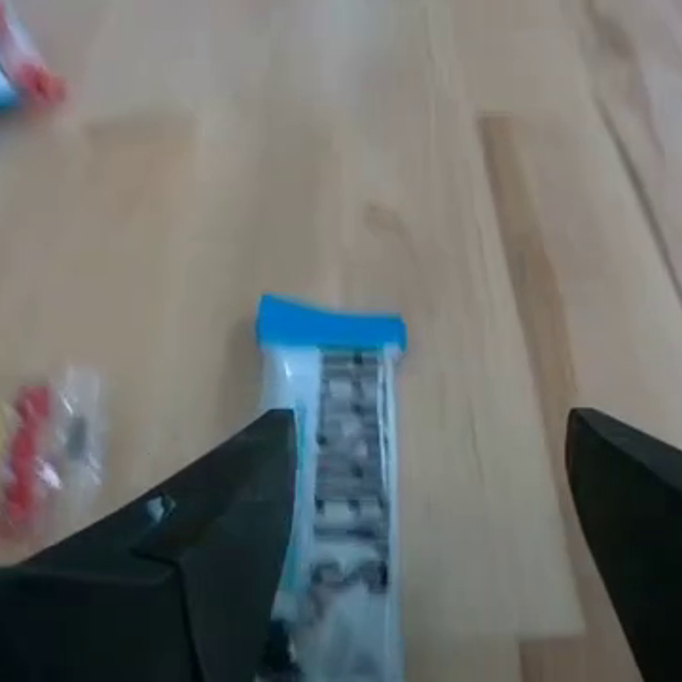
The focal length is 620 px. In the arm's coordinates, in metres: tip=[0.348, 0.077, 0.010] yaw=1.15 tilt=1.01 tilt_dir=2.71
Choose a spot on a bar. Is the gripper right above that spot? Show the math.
Bar: at (338, 455)
Spot straight below the gripper: (436, 492)
Offset right in the image ≈ -0.020 m
Offset up in the image ≈ 0.004 m
Image right, in the arm's axes = (cos(yaw), sin(yaw)) = (cos(1.15), sin(1.15)) = (0.408, 0.913)
Image up, in the arm's axes = (-sin(yaw), cos(yaw)) = (-0.913, 0.408)
Move = offset right × image right + offset up × image up = -0.020 × (0.408, 0.913) + 0.004 × (-0.913, 0.408) = (-0.012, -0.017) m
Goal = tip + move = (0.348, 0.077) + (-0.012, -0.017) = (0.336, 0.060) m
Distance to move = √((-0.012)² + (-0.017)²) = 0.021 m
Lined up (within 0.02 m)? 0.021 ≥ 0.02, so no
